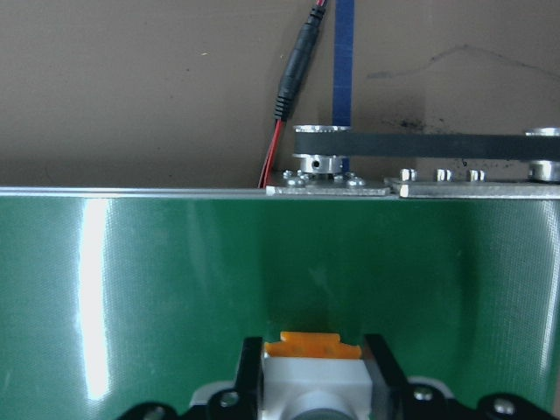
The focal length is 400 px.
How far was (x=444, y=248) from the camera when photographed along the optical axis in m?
0.162

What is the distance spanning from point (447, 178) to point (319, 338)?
8.3cm

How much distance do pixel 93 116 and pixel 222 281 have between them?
4.82 inches

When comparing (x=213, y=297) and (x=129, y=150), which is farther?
(x=129, y=150)

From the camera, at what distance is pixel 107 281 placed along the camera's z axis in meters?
0.162

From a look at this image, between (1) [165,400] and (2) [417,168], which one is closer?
(1) [165,400]

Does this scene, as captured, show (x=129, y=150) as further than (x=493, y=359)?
Yes

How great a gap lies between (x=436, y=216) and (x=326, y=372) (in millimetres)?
73

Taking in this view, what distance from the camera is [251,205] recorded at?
157 millimetres

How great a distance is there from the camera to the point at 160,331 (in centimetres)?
16.5

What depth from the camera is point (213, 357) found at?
16.7 centimetres

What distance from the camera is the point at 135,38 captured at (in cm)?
21.0

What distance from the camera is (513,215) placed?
0.528ft

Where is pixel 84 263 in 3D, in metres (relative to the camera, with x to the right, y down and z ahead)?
(-0.079, 0.022, 0.160)

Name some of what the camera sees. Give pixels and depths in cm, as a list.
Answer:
- button (313,378): 13.5 cm

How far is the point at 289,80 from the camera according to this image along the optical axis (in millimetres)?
209

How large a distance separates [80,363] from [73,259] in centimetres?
4.4

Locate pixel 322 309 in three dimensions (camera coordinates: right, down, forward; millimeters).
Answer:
(16, 41, 165)
